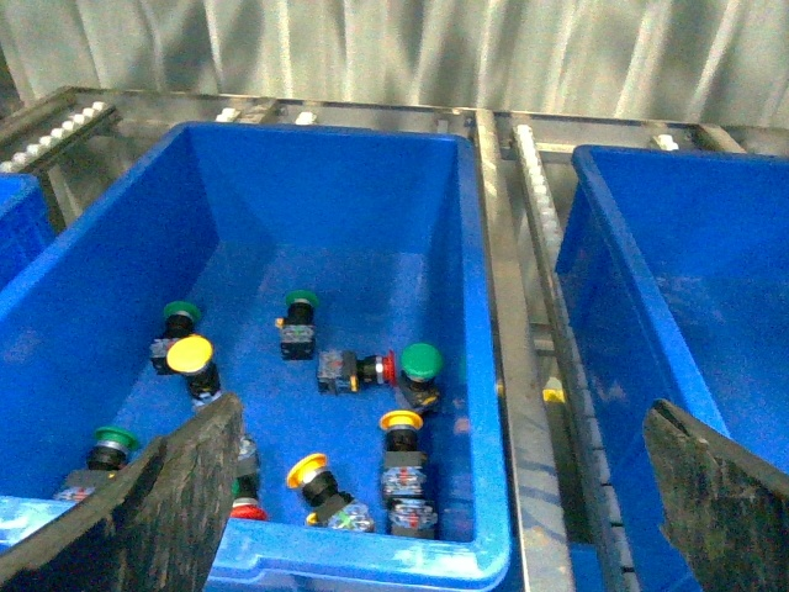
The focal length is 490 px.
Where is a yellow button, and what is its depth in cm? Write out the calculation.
Location: (190, 354)
Opposite edges: (174, 370), (205, 339)
Size in the image = √((205 − 174)² + (370 − 339)²) = 44 px
Real size ≈ 4.0 cm
Distance = focal length × real size ÷ size in the image = 490 × 4.0 ÷ 44 = 44.5 cm
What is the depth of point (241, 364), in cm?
53.0
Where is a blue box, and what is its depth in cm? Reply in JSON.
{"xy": [234, 216], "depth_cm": 67.7}
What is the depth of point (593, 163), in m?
0.559
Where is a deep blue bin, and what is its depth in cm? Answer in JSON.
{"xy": [672, 268], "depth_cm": 66.9}
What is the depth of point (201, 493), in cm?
8.4
